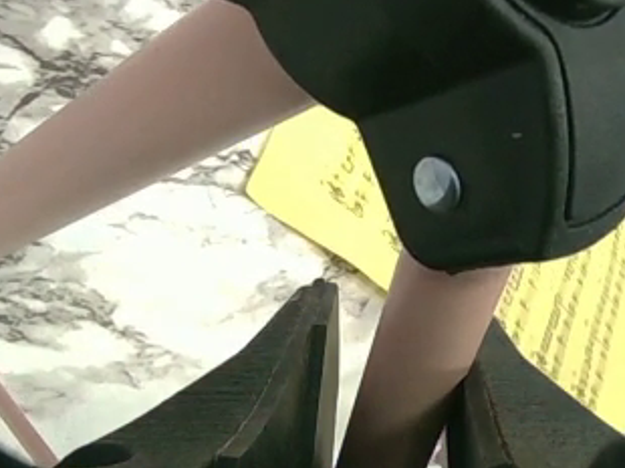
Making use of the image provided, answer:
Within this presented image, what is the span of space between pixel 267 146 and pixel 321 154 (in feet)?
0.10

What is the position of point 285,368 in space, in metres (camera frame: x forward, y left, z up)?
(0.102, 0.003, -0.017)

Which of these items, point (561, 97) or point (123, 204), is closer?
point (561, 97)

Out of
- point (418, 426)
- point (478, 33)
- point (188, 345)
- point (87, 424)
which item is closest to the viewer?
point (478, 33)

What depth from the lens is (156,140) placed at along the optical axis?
114mm

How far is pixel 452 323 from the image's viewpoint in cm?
9.2

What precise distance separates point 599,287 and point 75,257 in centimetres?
32.7

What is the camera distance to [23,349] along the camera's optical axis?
0.28 m

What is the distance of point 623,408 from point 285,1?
0.47 metres

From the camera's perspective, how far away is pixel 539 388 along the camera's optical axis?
92mm

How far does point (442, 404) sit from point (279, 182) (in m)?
0.26

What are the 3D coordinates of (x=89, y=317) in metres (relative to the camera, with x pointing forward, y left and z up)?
(0.295, 0.078, -0.030)

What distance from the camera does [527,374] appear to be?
9.7 centimetres

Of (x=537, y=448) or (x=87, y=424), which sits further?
(x=87, y=424)

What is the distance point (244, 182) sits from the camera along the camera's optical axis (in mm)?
344

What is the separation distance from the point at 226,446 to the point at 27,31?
0.848 feet

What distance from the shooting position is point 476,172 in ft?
0.24

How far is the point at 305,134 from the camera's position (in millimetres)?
365

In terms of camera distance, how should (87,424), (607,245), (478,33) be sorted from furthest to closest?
1. (607,245)
2. (87,424)
3. (478,33)

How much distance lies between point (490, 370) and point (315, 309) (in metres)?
0.04

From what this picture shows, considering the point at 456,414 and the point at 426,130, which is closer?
the point at 426,130

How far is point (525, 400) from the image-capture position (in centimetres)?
8.8

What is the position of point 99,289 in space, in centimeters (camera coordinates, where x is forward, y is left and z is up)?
(29.9, 7.6, -2.0)
